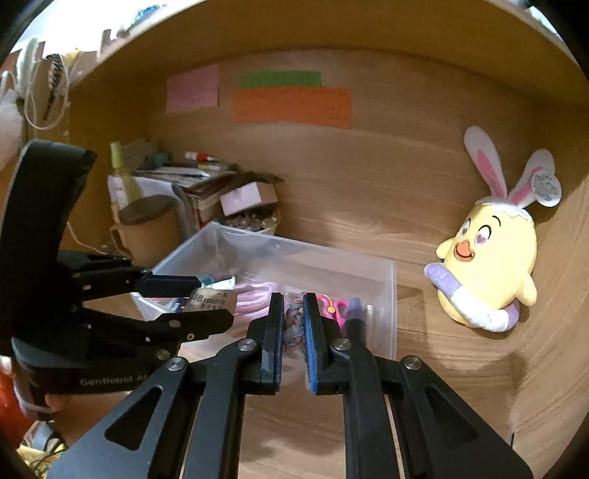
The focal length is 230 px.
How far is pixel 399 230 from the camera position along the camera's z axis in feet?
1.171

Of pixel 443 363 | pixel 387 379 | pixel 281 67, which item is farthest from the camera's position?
pixel 281 67

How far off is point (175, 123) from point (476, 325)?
0.621 meters

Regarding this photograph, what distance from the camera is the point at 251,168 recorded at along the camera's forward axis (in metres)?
0.396

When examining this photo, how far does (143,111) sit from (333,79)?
44.3 cm

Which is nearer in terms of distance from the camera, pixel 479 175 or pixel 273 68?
pixel 479 175

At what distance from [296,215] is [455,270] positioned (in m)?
0.281

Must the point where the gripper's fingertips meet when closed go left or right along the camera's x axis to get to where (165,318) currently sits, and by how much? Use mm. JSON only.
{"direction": "left", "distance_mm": 72}

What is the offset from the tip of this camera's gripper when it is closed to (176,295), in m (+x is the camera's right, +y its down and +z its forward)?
(-0.094, 0.005, 0.037)

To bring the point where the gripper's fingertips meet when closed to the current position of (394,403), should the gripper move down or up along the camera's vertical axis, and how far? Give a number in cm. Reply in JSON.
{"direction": "down", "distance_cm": 1.8}

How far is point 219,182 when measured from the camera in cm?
35.6

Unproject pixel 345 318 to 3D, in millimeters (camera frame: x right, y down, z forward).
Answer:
(68, 90, 264)

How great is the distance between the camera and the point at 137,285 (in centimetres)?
14.2

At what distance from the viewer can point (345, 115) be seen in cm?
29.7

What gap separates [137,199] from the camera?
309 millimetres

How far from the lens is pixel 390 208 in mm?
345

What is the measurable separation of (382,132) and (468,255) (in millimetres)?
212

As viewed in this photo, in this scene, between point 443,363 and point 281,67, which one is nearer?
point 443,363

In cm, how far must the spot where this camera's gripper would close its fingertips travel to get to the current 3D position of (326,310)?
15.8

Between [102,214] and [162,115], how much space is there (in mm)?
260

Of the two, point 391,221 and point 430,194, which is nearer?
point 430,194

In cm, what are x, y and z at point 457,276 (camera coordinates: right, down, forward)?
(20.9, 3.9, 22.7)

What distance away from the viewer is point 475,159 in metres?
0.234

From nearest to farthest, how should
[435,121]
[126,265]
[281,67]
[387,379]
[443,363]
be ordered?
[387,379] < [126,265] < [443,363] < [435,121] < [281,67]

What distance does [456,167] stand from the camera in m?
0.266

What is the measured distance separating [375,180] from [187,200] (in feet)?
0.982

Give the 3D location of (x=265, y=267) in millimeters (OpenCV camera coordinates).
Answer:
(-35, 31, 324)
